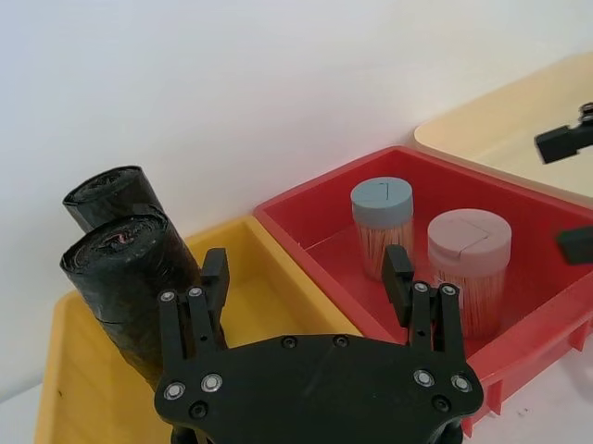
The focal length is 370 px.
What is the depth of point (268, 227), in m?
0.33
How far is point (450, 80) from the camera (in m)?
0.43
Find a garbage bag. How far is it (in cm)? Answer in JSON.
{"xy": [131, 278], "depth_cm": 14.5}
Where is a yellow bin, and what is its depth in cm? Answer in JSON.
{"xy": [251, 306], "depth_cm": 34.2}
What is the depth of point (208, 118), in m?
0.31
